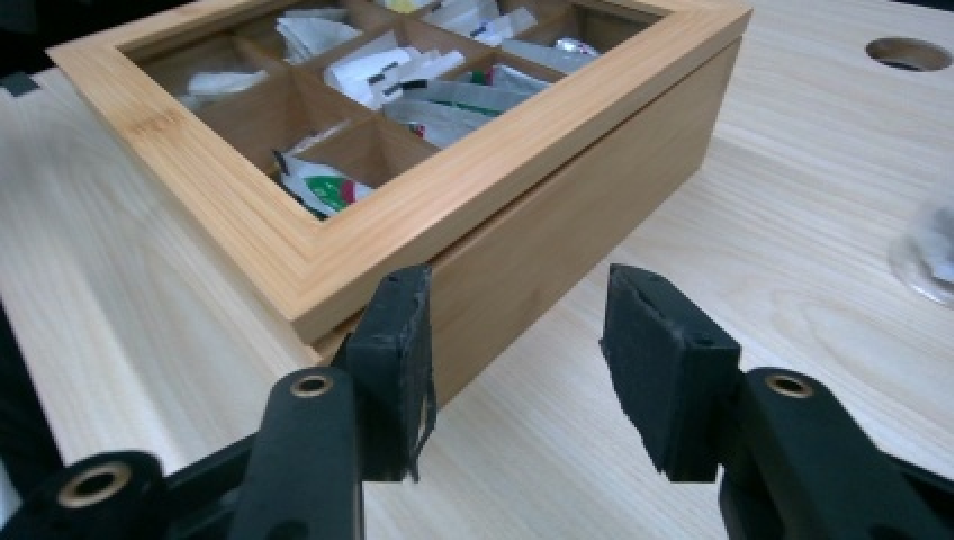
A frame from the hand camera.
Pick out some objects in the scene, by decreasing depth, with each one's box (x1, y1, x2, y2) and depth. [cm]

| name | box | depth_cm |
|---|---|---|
| tea bag packet | [468, 7, 538, 47] | 27.6 |
| tea bag packet | [277, 9, 362, 65] | 25.2 |
| tea bag packet | [554, 38, 601, 56] | 24.6 |
| tea bag packet | [324, 32, 464, 110] | 24.6 |
| tea bag packet | [178, 70, 268, 110] | 24.1 |
| tea bag packet | [502, 40, 596, 74] | 22.0 |
| tea bag packet | [911, 200, 954, 286] | 21.8 |
| clear plastic cup | [889, 180, 954, 308] | 21.8 |
| tea bag packet | [457, 63, 551, 94] | 21.3 |
| tea bag packet | [382, 99, 493, 148] | 19.8 |
| tea bag packet | [403, 81, 531, 117] | 19.7 |
| tea bag packet | [274, 153, 374, 218] | 17.5 |
| wooden compartment box | [50, 0, 749, 400] | 15.6 |

